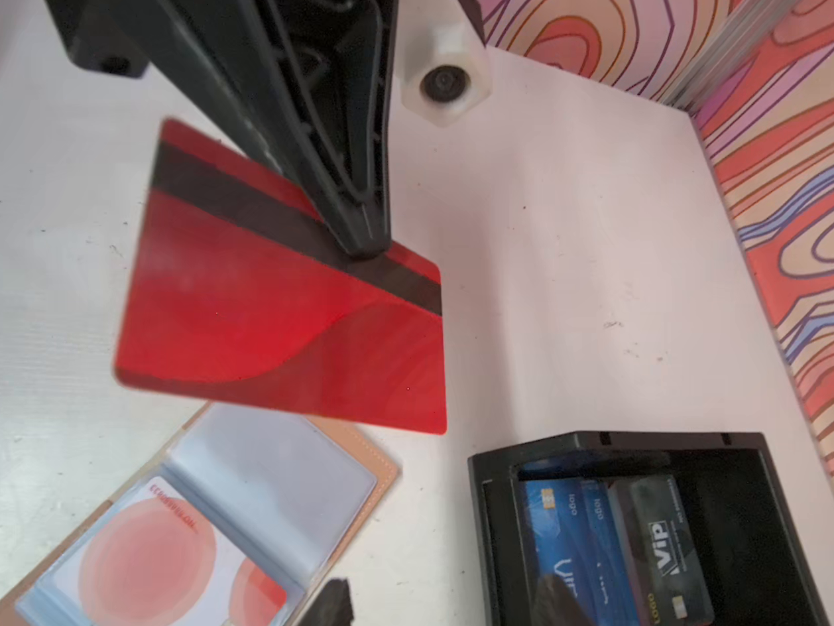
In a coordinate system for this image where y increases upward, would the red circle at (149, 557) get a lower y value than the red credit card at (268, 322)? yes
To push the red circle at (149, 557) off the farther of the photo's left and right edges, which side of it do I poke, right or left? left
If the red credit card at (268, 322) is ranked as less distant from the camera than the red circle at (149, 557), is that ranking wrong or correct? correct
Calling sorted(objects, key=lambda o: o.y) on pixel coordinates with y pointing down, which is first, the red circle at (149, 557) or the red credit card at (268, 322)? the red credit card
